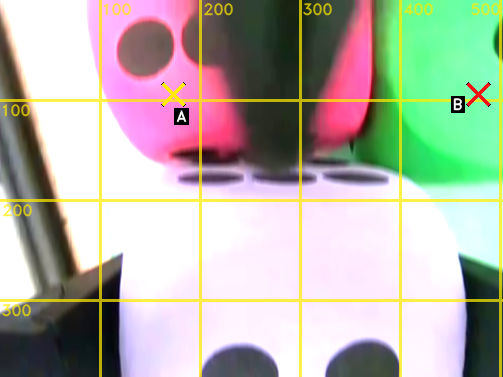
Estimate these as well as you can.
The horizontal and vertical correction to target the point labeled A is 2.7 centimetres to the left and 5.0 centimetres up.
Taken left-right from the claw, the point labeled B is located 4.4 centimetres to the right.
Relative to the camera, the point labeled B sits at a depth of 7.9 centimetres.
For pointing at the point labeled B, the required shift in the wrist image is up.
